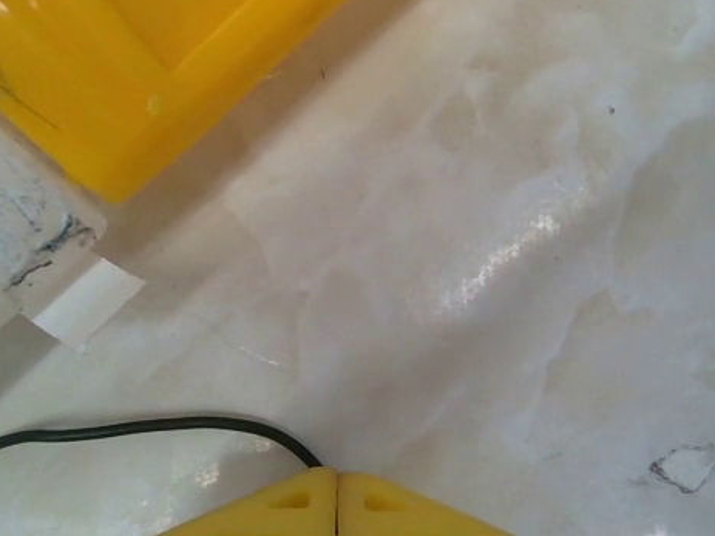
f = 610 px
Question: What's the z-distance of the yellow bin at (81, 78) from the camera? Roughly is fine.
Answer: Roughly 6cm

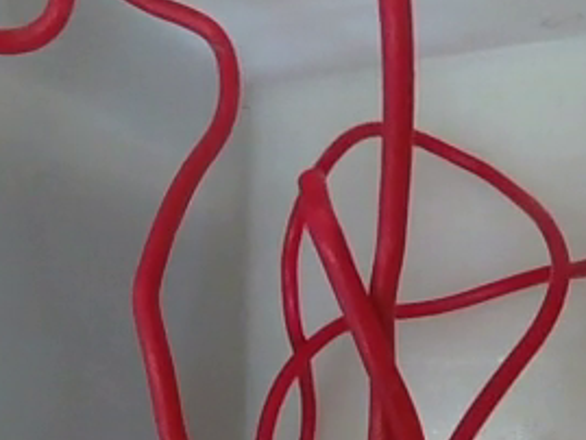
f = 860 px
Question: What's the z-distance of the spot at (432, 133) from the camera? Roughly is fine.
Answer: Roughly 15cm

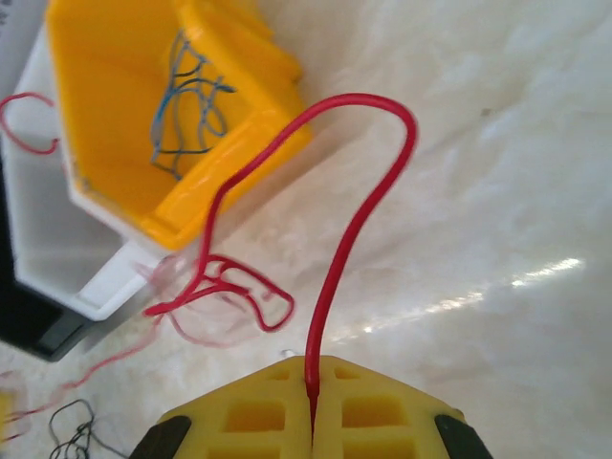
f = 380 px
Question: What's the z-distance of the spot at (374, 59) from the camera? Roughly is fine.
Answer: Roughly 18cm

